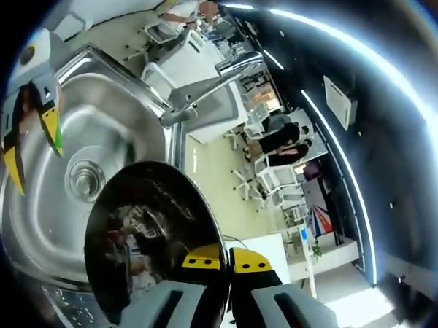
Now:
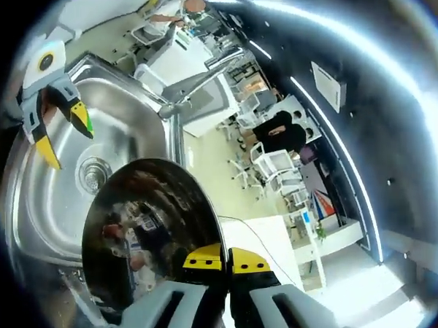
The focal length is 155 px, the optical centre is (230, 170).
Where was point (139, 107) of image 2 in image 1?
[141, 110]
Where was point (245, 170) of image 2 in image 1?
[247, 181]
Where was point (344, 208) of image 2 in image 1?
[343, 227]
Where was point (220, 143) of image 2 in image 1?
[225, 151]
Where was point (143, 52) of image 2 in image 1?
[155, 51]
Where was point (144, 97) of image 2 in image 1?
[147, 99]
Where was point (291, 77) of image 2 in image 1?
[302, 90]
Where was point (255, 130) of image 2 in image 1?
[261, 141]
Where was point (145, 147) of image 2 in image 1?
[144, 153]
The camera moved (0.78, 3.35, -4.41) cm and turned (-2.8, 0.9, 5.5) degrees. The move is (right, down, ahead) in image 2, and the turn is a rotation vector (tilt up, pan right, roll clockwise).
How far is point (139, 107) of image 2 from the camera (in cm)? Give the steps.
Match in image 1: (141, 110)
Lens distortion: too large to triangulate
Depth ≈ 39.7 cm
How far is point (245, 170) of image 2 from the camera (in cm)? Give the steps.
Match in image 1: (247, 181)
Lens distortion: small
Corrected for the turn = (247, 181) rotated by (2.8, -0.9, -5.5) degrees = (245, 172)
Disparity in y = 172 − 170 = 2 px, too small to triangulate
Depth ≈ 280.1 cm
